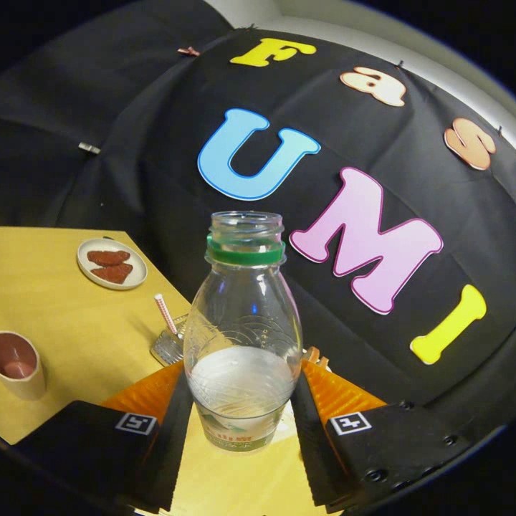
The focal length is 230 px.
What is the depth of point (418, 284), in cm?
49.3
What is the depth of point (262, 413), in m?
0.096
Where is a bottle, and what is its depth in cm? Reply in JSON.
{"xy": [243, 334], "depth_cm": 9.2}
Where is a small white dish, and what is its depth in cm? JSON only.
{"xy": [99, 244], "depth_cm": 63.7}
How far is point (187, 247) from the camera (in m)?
0.720
